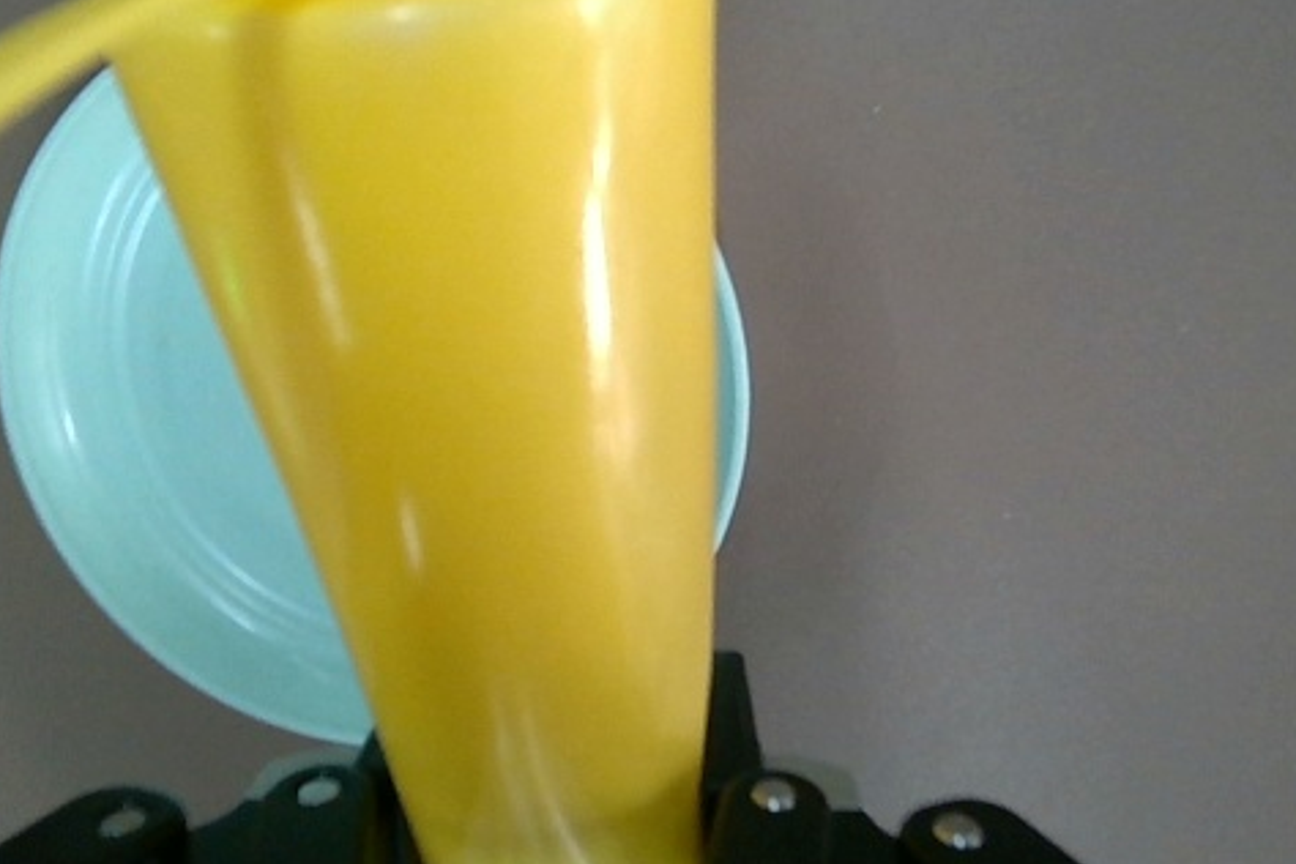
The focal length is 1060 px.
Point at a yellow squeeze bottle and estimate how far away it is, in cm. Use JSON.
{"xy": [433, 157], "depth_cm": 6.6}
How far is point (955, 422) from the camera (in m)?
0.28
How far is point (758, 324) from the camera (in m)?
0.28
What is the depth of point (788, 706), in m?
0.30
